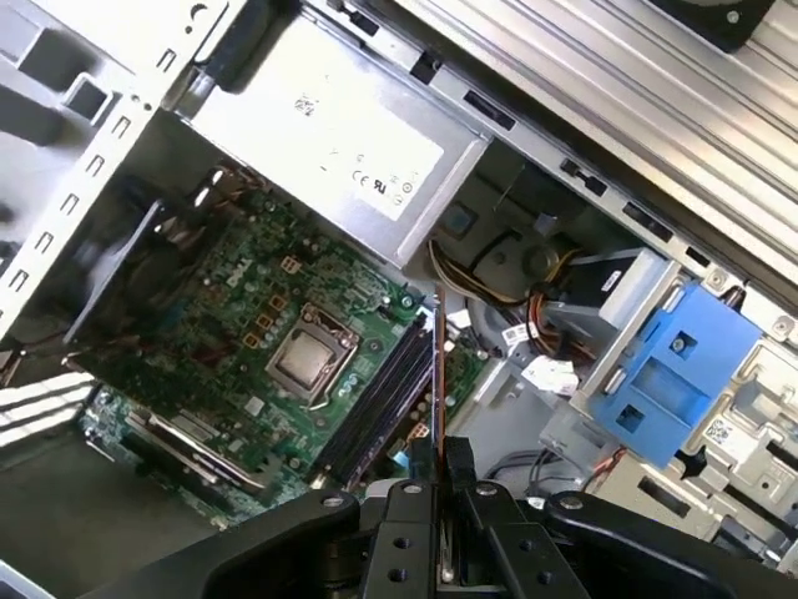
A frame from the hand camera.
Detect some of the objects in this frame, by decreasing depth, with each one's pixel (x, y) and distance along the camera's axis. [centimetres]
1. black RAM slot: [155, 458], 39.2 cm
2. green motherboard: [281, 328], 38.9 cm
3. black RAM slot: [383, 404], 38.4 cm
4. black cooling fan: [132, 256], 25.7 cm

